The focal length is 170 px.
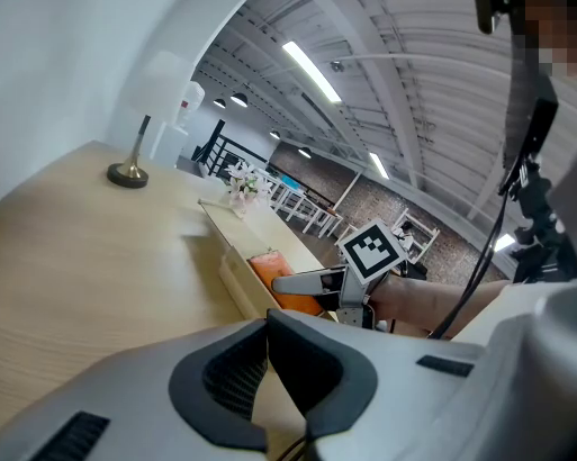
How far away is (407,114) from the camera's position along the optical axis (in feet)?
6.922

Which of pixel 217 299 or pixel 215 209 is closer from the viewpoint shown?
pixel 217 299

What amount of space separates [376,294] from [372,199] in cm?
495.3

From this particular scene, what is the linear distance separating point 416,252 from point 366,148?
9.701 ft

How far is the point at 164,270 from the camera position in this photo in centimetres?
25.5

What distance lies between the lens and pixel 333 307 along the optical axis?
262 mm

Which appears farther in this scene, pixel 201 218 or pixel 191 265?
pixel 201 218

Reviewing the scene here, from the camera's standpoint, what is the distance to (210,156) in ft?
11.439

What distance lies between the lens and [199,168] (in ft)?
11.735

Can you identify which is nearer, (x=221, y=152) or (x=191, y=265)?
(x=191, y=265)

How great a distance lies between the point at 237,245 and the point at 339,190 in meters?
5.004

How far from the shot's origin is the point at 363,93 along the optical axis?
94.54 inches

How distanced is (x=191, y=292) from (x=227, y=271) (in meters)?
0.079

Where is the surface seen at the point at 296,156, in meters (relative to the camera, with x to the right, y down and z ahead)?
(0.289, -2.390, 5.273)

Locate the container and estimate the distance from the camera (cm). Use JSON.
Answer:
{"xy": [231, 231], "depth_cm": 37.1}

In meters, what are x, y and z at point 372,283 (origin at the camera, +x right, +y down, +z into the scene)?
(0.113, 0.070, 0.213)

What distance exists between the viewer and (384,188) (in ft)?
14.561

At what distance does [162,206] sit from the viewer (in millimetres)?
395
